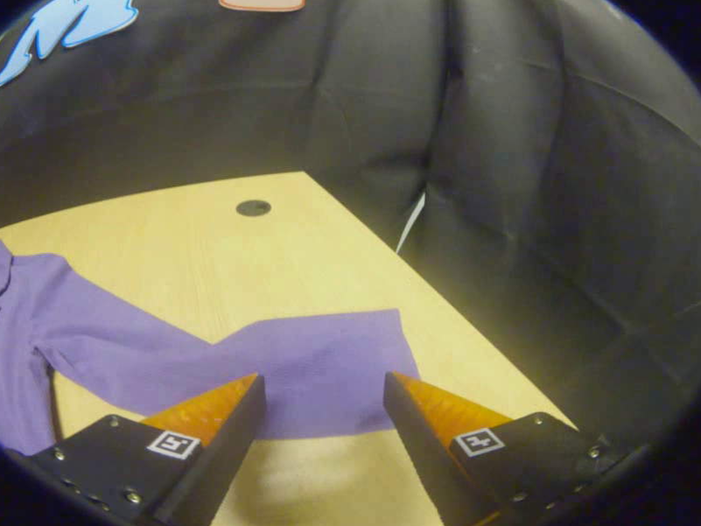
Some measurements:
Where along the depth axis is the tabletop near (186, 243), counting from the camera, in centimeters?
34.3 centimeters
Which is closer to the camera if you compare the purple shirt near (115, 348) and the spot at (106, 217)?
The purple shirt near (115, 348)
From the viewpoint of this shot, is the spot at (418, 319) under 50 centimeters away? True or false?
True
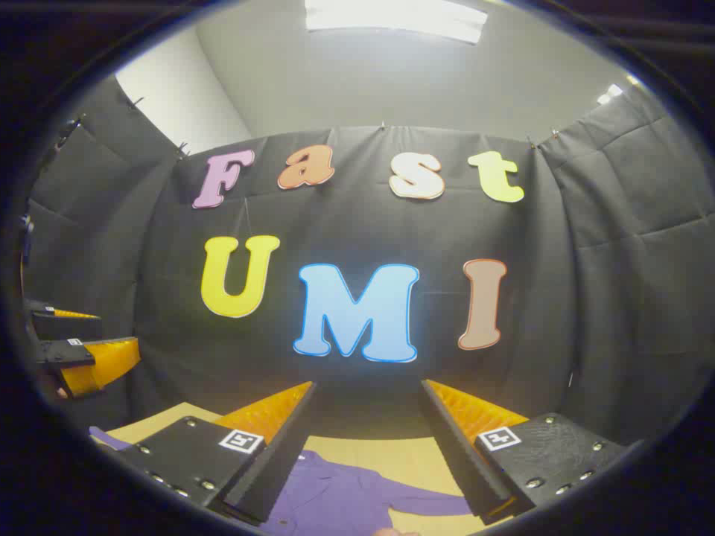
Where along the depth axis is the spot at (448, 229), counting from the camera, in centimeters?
73.1 centimeters
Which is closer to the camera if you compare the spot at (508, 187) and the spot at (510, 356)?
The spot at (510, 356)
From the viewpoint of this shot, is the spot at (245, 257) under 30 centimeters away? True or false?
False
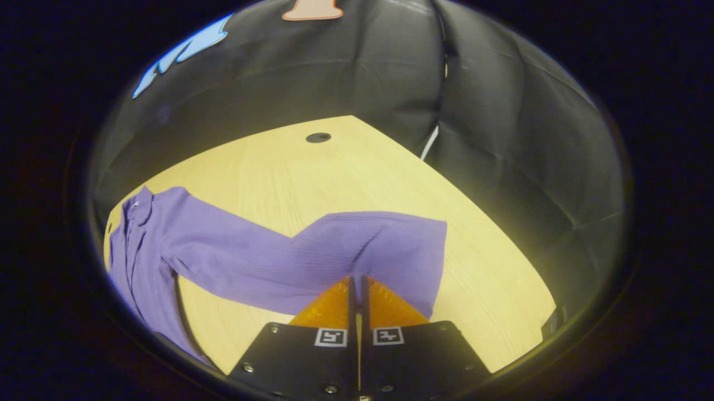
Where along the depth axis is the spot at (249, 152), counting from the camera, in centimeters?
34.9 centimeters
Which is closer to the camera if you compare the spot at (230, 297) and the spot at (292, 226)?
The spot at (230, 297)
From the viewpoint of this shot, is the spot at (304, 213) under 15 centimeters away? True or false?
False
